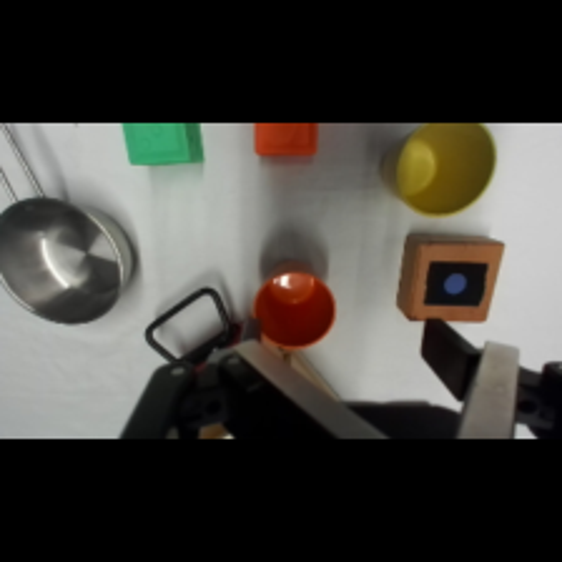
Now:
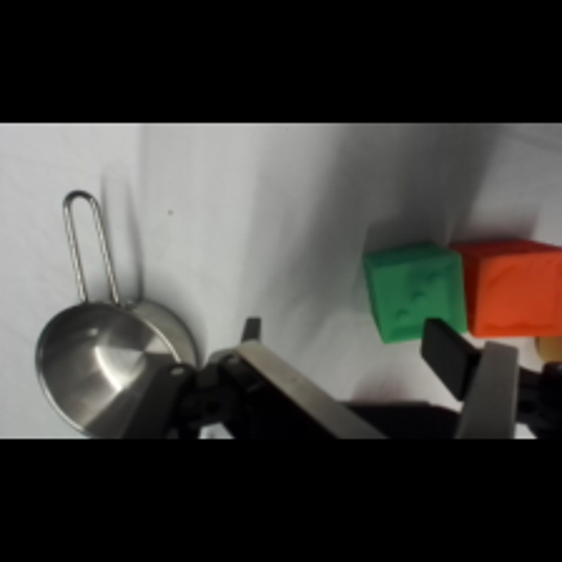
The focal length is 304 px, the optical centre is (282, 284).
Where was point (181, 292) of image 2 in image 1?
[104, 193]
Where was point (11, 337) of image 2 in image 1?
out of view
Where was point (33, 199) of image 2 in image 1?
out of view
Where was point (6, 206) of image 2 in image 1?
out of view
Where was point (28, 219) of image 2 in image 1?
out of view
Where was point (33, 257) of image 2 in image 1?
out of view
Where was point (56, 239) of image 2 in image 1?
out of view
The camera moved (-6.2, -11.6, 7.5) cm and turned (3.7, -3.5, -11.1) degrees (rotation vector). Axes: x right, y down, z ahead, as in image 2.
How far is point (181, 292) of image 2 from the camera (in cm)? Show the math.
Same point in image 1: (104, 193)
Lens distortion: small
With the camera's turn undone = (104, 193) rotated by (-3.7, 3.5, 11.1) degrees = (149, 187)
Disparity in y = 187 − 292 = -105 px
Pixels from centre = 187 − 284 = -97 px
Depth = (focal length × move down − pixels from centre × move ahead) / disparity = (304 × (-11.6) − (-97) × 7.5) / (-105) = (-3526.4 − (-727.5)) / (-105) = -2798.9 / (-105) = 26.7 cm
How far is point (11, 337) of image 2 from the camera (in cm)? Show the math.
Same point in image 1: out of view, so can't triangulate
Estimated depth ≈ 30.6 cm
